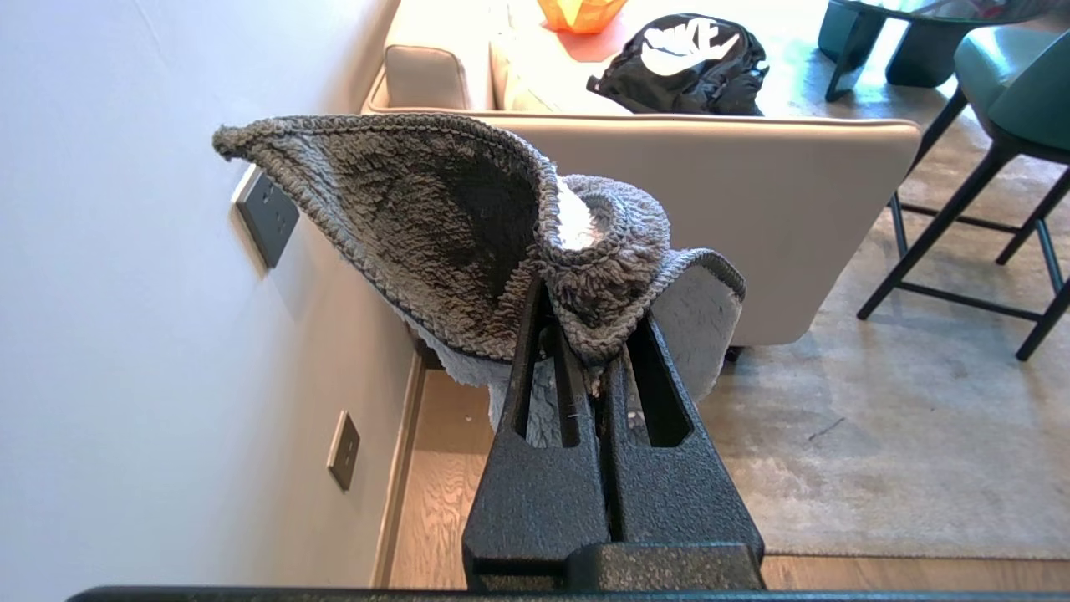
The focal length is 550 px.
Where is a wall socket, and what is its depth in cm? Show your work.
Location: (265, 206)
Opposite edges: (248, 170), (285, 245)
Span in pixels = sqrt((285 - 248)^2 + (245 - 170)^2) = 84 px
Physical span ≈ 8.2 cm
Depth = focal length * physical span / span in pixels = 550 * 8.2 / 84 = 53.7 cm
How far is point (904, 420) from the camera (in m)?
1.222
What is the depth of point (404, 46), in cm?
73.4
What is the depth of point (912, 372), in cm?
130.6
